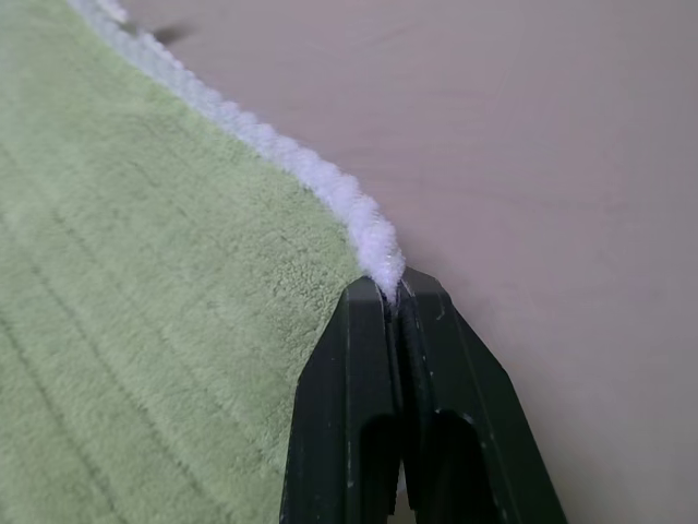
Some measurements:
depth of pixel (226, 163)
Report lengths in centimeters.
12.2
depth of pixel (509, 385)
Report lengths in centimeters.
6.4
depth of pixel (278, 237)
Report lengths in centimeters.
10.7
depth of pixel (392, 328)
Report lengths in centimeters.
7.7
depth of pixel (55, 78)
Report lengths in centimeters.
15.7
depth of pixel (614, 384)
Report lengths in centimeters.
10.5
